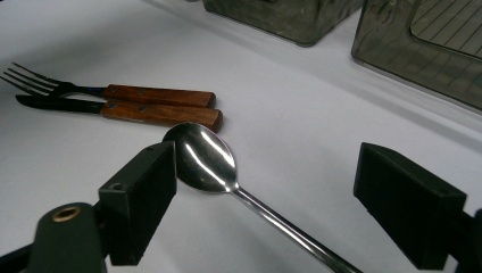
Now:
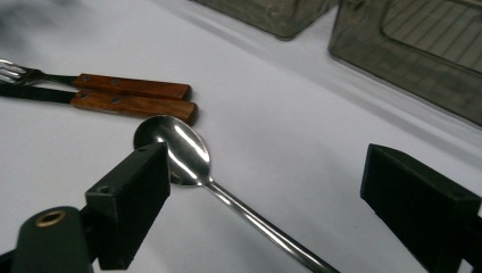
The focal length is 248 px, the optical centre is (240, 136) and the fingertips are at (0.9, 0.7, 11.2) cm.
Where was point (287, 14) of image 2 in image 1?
[307, 20]
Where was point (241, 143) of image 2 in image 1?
[266, 149]
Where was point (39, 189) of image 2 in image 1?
[71, 195]
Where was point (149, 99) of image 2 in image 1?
[174, 107]
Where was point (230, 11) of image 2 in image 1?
[250, 21]
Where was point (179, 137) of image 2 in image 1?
[205, 143]
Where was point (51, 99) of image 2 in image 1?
[82, 110]
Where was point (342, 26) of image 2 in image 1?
[366, 29]
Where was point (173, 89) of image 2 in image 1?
[197, 97]
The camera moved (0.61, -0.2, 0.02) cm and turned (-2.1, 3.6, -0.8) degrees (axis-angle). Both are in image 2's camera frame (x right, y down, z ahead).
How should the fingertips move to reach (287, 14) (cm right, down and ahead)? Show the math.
In image 1: (307, 20)
Lens distortion: small
Corrected for the turn = (307, 20) rotated by (2.1, -3.6, 0.8) degrees = (293, 11)
Disparity in x = 293 - 287 = 6 px, too small to triangulate
Estimated depth ~ 19.8 cm
Right of the camera = (x - centre x) * depth / focal length = (287 - 240) * 19.8 / 248 = 3.8 cm
Down from the camera = (y - centre y) * depth / focal length = (14 - 136) * 19.8 / 248 = -9.7 cm
Offset = (right, down, depth) - fingertips = (3.8, -9.7, 19.8) - (0.9, 0.7, 11.2) = (2.9, -10.4, 8.6) cm
Between the fingers? no
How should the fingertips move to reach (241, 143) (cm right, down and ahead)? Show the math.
In image 1: (266, 149)
Lens distortion: small
Corrected for the turn = (266, 149) rotated by (2.1, -3.6, 0.8) degrees = (250, 140)
Disparity in x = 250 - 241 = 9 px, too small to triangulate
Estimated depth ~ 15.6 cm
Right of the camera = (x - centre x) * depth / focal length = (241 - 240) * 15.6 / 248 = 0.1 cm
Down from the camera = (y - centre y) * depth / focal length = (143 - 136) * 15.6 / 248 = 0.4 cm
Offset = (right, down, depth) - fingertips = (0.1, 0.4, 15.6) - (0.9, 0.7, 11.2) = (-0.8, -0.3, 4.4) cm
Between the fingers? no
